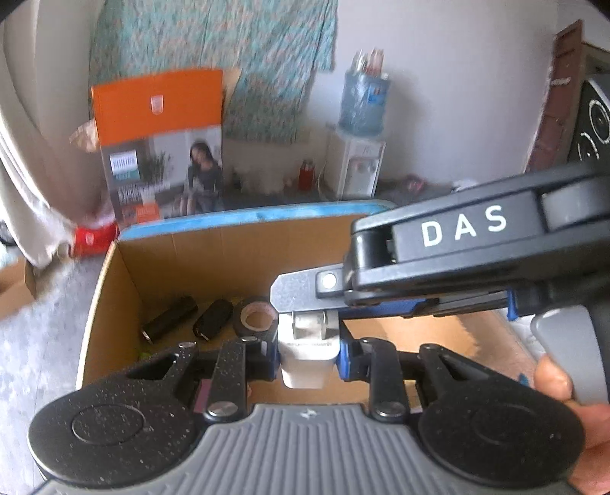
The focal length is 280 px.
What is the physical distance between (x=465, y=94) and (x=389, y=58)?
702 mm

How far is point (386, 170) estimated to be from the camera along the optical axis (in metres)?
1.918

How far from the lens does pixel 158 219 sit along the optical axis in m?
1.024

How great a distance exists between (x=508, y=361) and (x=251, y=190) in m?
1.576

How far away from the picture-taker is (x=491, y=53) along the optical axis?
55.66 inches

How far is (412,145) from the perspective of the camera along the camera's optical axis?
183.3 cm

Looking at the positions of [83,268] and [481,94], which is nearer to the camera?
[83,268]

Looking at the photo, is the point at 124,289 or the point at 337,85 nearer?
the point at 124,289

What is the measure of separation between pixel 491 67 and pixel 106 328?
260.4cm

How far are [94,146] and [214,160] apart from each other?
0.474 meters

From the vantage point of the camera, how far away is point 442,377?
7.1 cm

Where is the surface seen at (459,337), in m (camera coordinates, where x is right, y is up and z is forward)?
(0.219, -0.112, 0.356)

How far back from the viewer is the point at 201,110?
829mm

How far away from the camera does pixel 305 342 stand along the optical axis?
11.8 cm

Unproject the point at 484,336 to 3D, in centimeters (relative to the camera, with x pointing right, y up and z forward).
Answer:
(27.1, -11.7, 36.2)

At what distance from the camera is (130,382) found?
0.206ft

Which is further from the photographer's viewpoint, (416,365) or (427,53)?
(427,53)

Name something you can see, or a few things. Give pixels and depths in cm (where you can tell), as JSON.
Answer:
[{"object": "black cylinder", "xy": [171, 318], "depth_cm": 32.3}, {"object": "curtain", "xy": [23, 190]}, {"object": "black key fob", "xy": [214, 319], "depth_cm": 33.9}, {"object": "open cardboard box", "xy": [114, 289], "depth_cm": 25.3}, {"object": "water dispenser", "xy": [360, 163]}, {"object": "white plug adapter", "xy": [308, 361], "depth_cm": 11.8}]
